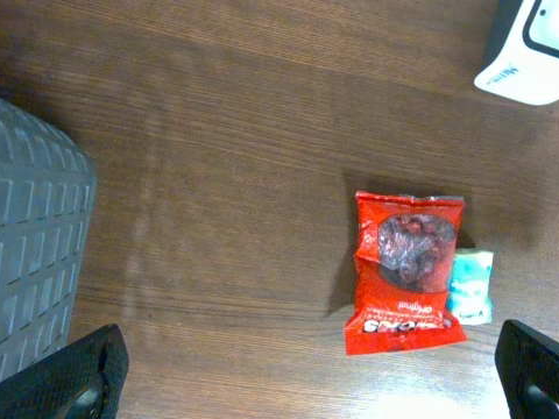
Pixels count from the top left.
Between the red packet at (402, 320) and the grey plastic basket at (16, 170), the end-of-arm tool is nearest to the grey plastic basket.
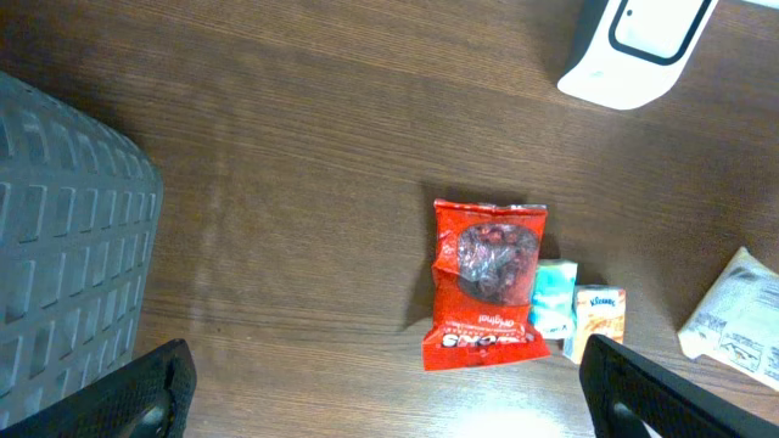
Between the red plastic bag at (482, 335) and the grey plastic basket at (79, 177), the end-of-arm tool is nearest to the grey plastic basket.
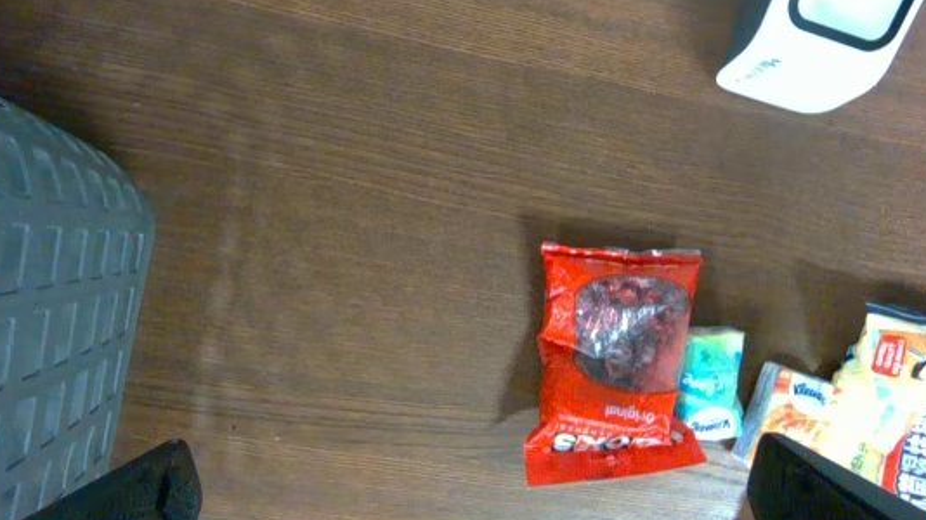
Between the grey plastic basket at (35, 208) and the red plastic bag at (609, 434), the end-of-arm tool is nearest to the grey plastic basket.
